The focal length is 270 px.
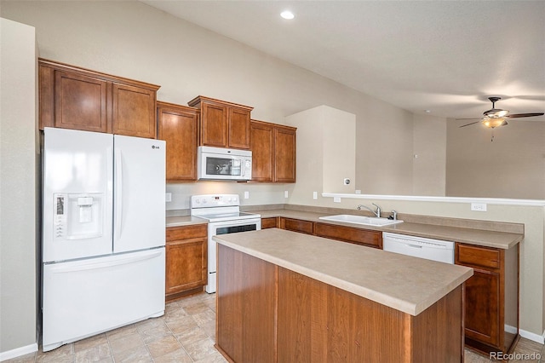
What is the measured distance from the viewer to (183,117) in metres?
3.34

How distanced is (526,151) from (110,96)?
8.58 m

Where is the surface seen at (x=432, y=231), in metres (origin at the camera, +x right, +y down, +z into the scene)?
(1.50, 0.47, 2.54)

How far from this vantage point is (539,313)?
224cm

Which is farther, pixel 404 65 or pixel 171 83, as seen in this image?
pixel 404 65

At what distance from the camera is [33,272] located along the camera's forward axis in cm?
212

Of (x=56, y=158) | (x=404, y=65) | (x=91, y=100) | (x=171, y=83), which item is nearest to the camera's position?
(x=56, y=158)

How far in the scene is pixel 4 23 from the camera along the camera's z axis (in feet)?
6.72

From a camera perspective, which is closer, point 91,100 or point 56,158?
point 56,158

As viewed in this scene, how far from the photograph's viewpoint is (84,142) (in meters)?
2.28

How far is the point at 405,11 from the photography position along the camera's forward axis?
3002mm

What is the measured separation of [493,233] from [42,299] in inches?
154

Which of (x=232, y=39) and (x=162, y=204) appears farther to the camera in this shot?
(x=232, y=39)

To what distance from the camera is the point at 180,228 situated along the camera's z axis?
3.04m

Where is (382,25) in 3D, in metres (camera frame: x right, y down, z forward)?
(1.36, -1.92, 3.34)

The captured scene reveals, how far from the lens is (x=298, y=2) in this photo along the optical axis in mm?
3084

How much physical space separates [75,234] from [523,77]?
6264 millimetres

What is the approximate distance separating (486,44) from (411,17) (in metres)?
1.21

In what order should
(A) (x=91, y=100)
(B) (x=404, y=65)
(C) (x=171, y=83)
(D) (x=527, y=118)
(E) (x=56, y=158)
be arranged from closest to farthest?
(E) (x=56, y=158) < (A) (x=91, y=100) < (C) (x=171, y=83) < (B) (x=404, y=65) < (D) (x=527, y=118)

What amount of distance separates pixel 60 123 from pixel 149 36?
5.65ft

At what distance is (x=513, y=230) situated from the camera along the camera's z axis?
2377 mm

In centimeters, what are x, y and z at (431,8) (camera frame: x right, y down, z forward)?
(171, -186, 292)

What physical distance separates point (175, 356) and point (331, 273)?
163 centimetres
